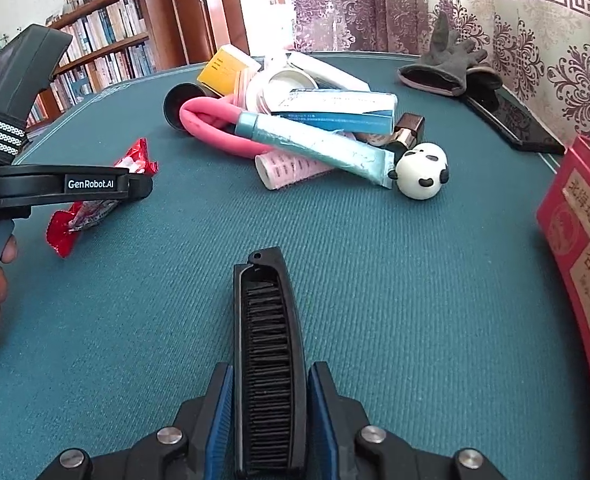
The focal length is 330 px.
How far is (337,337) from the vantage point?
0.445 feet

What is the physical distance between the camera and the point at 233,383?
109mm

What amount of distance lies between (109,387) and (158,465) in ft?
0.28

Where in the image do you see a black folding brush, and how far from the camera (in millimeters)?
[270,356], 119 millimeters

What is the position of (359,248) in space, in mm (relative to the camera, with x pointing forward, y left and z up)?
(173, -34, -4)

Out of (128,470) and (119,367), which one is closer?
(128,470)

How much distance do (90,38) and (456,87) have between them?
165.6 cm

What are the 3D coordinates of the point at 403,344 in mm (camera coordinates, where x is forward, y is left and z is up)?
(130, -47, -43)

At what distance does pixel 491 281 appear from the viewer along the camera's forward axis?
14.8 centimetres

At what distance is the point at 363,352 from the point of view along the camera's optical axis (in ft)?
0.42

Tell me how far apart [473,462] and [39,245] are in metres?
0.30

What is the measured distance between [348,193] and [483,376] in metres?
0.14

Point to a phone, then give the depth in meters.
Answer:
[515, 124], 0.275 meters

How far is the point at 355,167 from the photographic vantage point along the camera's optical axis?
0.20m

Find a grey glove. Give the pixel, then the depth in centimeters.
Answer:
[446,64], 34.6 centimeters

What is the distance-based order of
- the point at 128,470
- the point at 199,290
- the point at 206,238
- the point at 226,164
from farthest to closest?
the point at 226,164 > the point at 206,238 > the point at 199,290 > the point at 128,470

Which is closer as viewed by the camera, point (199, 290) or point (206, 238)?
point (199, 290)

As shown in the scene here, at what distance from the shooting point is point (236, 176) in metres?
0.24

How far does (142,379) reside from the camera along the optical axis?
0.12 meters

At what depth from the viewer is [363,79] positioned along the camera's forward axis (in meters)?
0.39
